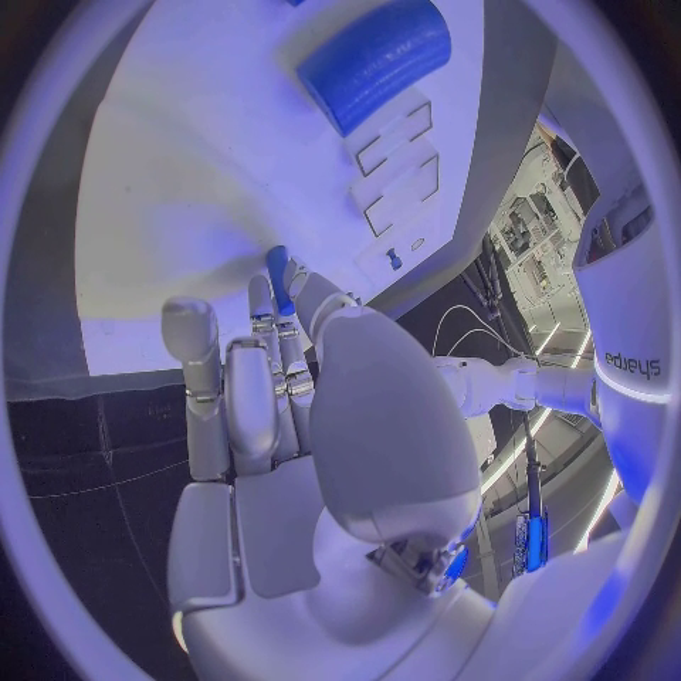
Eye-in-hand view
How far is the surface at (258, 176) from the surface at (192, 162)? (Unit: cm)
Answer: ~3.7 cm.
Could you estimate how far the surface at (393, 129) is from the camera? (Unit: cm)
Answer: ~8.4 cm.
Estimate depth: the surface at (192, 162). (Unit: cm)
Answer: ~6.1 cm.
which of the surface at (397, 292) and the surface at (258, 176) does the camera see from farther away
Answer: The surface at (397, 292).
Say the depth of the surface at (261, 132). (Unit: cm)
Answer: ~6.8 cm.
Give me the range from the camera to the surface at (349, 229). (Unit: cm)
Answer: ~16.3 cm.
